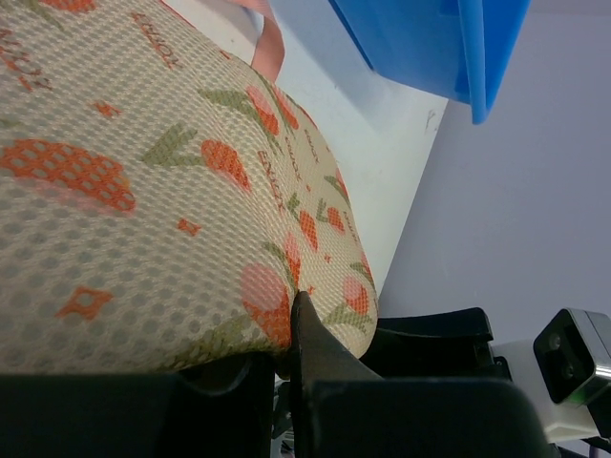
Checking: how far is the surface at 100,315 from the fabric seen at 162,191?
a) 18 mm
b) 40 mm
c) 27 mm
b
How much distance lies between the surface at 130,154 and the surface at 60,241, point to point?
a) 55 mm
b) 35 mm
b
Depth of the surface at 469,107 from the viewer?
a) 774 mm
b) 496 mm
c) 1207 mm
a
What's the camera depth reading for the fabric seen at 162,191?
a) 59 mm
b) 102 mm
b
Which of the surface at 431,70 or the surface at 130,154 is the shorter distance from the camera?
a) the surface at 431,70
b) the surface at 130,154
b
